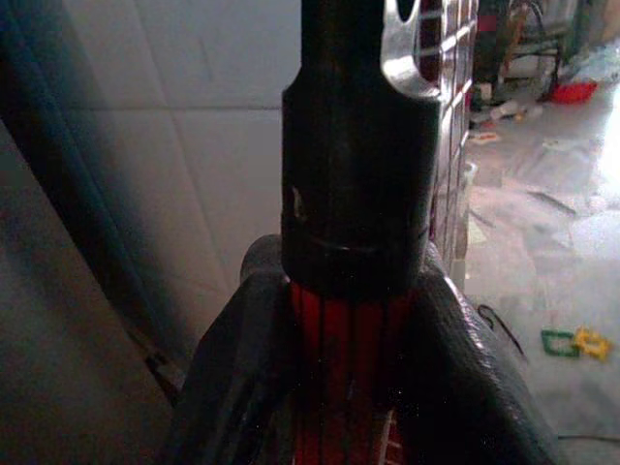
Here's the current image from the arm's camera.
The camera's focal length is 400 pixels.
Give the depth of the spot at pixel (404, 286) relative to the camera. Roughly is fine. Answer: Estimated at 0.06m.
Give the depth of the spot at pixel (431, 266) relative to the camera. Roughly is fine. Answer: Estimated at 0.07m.
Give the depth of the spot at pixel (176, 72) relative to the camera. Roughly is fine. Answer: Estimated at 0.32m.
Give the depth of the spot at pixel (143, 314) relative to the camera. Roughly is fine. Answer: Estimated at 0.63m.
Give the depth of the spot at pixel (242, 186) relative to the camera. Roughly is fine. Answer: Estimated at 0.36m.
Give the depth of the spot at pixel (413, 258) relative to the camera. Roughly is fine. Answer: Estimated at 0.06m.
